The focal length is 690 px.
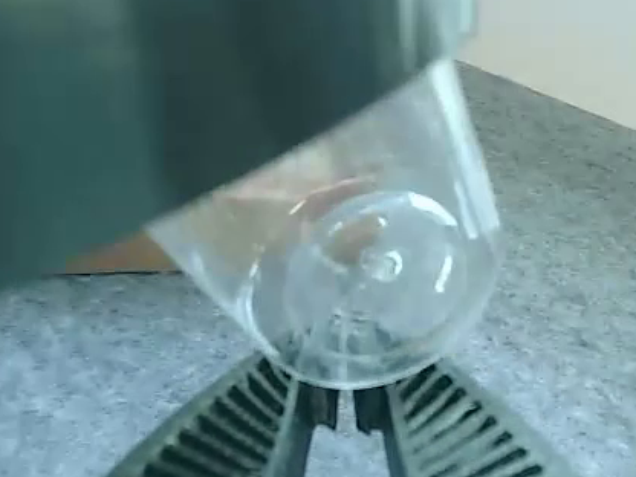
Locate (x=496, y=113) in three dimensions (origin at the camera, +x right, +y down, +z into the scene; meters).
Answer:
(0.115, -0.081, 0.435)

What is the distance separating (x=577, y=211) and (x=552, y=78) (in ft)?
0.446

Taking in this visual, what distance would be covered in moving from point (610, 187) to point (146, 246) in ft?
0.836

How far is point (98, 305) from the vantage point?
0.284 metres

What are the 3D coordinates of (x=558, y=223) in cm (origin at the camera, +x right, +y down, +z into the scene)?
(12.5, -0.7, 34.9)

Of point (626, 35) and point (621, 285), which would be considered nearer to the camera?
point (621, 285)

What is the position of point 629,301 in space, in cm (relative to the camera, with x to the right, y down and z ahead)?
(14.3, 3.0, 30.7)

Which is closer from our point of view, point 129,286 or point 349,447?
point 349,447

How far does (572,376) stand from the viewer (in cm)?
27.0

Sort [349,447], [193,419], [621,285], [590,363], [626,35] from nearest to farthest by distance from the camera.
[193,419]
[349,447]
[590,363]
[621,285]
[626,35]

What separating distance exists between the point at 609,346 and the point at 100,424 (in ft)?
0.653

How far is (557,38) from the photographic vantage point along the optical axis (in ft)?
1.437

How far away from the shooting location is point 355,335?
10.5 cm

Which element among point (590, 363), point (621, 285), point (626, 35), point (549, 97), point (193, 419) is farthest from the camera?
point (549, 97)

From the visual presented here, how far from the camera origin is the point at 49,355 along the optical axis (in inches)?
10.39

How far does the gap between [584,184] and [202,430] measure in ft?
1.094

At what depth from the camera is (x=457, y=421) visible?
9.8cm

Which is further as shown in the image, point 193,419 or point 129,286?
point 129,286

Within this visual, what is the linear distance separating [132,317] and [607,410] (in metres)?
0.187

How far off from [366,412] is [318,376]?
0.011 meters

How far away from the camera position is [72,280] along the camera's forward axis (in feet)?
0.964

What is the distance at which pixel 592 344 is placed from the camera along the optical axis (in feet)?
0.933

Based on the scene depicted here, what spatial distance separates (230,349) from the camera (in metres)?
0.271
